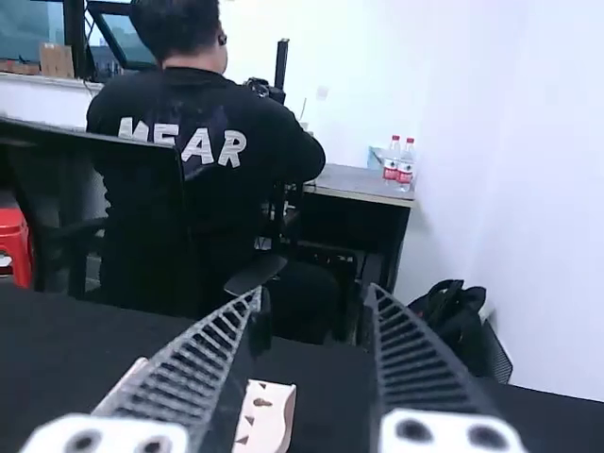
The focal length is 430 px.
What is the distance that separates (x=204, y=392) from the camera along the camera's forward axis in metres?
0.089

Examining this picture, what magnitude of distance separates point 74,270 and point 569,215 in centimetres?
112.5

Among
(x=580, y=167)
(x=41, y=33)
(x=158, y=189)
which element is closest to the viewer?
(x=158, y=189)

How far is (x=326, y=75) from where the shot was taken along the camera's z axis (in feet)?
6.479

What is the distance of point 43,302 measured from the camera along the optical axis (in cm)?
57.8

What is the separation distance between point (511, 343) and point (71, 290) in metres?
1.147

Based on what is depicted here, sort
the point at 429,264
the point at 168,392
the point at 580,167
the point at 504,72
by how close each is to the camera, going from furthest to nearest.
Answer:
the point at 429,264
the point at 504,72
the point at 580,167
the point at 168,392

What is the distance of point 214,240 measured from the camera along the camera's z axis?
90.8 cm

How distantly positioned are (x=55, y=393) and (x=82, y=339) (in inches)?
3.46

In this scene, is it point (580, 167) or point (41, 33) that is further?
point (41, 33)

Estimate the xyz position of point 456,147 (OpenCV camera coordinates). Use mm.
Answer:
(630, -287, 1696)

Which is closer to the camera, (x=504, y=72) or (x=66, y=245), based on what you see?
(x=66, y=245)

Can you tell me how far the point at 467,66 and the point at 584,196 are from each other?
0.925m

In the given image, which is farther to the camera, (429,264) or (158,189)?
(429,264)

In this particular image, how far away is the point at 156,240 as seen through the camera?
84.7 cm

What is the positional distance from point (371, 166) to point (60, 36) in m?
1.746

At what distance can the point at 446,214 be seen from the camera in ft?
5.672

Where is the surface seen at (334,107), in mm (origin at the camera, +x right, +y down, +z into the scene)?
(179, -532, 2014)

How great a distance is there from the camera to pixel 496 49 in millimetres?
1545

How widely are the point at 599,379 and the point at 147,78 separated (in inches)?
42.18

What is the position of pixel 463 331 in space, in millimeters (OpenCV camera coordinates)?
(520, 347, 1339)

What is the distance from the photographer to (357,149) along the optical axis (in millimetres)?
2048

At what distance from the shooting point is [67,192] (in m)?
0.827
